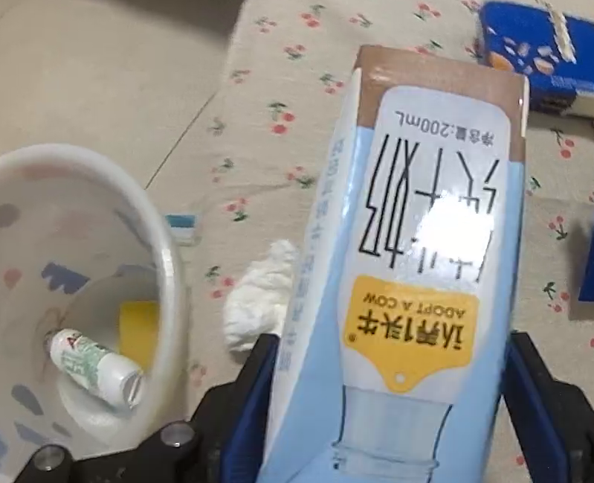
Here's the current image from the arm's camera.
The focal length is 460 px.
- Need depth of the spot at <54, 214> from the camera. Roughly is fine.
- 28 centimetres.
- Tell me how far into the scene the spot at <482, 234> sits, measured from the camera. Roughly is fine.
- 10 centimetres.
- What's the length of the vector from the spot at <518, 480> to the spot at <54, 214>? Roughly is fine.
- 31 centimetres.
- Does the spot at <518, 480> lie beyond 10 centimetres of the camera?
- Yes.
